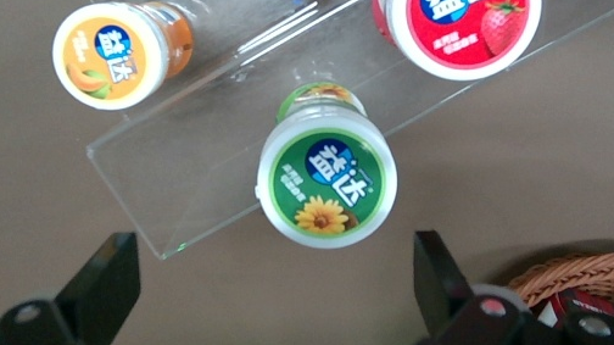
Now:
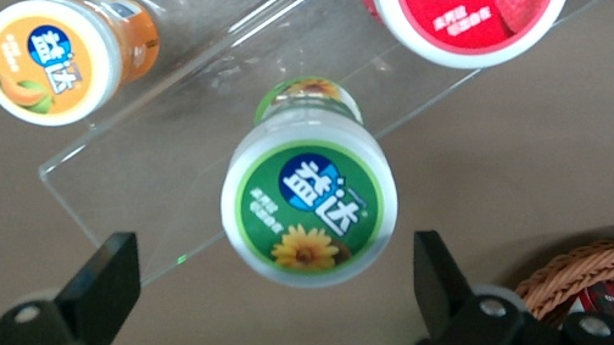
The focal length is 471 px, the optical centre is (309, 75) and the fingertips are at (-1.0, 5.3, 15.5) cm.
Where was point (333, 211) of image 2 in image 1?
[346, 186]
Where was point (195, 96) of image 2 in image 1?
[226, 94]
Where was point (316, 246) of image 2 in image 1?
[330, 214]
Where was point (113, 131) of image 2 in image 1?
[155, 118]
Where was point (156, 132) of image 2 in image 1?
[191, 121]
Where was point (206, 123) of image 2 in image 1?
[234, 117]
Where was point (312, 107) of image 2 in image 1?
[331, 105]
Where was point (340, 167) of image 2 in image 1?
[354, 151]
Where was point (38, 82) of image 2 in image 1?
[100, 72]
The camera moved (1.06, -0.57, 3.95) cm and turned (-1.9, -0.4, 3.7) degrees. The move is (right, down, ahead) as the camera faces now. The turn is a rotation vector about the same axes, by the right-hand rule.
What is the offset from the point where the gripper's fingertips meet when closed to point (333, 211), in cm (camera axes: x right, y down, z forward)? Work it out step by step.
Match in image 1: (346, 186)
Lens distortion: small
Corrected for the turn = (346, 186) rotated by (1.9, 0.4, -3.7) degrees = (356, 167)
Disparity in y = 167 - 211 = -44 px
Pixels from centre = 167 - 75 = 92 px
Depth = (focal length * move down - pixels from centre * move ahead) / disparity = (471 * (-0.57) - 92 * 3.95) / (-44) = (-268.47 - 363.4) / (-44) = -631.87 / (-44) = 14.4 cm
Right of the camera = (x - centre x) * depth / focal length = (333 - 309) * 14.4 / 471 = 0.7 cm
Down from the camera = (y - centre y) * depth / focal length = (211 - 75) * 14.4 / 471 = 4.2 cm
From the fingertips = (right, down, depth) - fingertips = (0.7, 4.2, 14.4) - (-1.0, 5.3, 15.5) = (1.7, -1.1, -1.1) cm
Is that point where the fingertips would close? maybe
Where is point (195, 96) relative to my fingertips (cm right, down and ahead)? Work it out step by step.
Match in image 1: (226, 94)
Lens distortion: small
Corrected for the turn = (226, 94) rotated by (1.9, 0.4, -3.7) degrees = (230, 84)
Disparity in x = 230 - 195 = 35 px
Pixels from centre = 230 - 309 = -79 px
Depth = (focal length * move right - pixels from centre * move ahead) / disparity = (471 * 1.06 - (-79) * 3.95) / 35 = (499.26 - (-312.05)) / 35 = 811.31 / 35 = 23.2 cm
Right of the camera = (x - centre x) * depth / focal length = (195 - 309) * 23.2 / 471 = -5.6 cm
Down from the camera = (y - centre y) * depth / focal length = (96 - 75) * 23.2 / 471 = 1.0 cm
From the fingertips = (right, down, depth) - fingertips = (-5.6, 1.0, 23.2) - (-1.0, 5.3, 15.5) = (-4.6, -4.3, 7.7) cm
Is that point where the fingertips would close? no
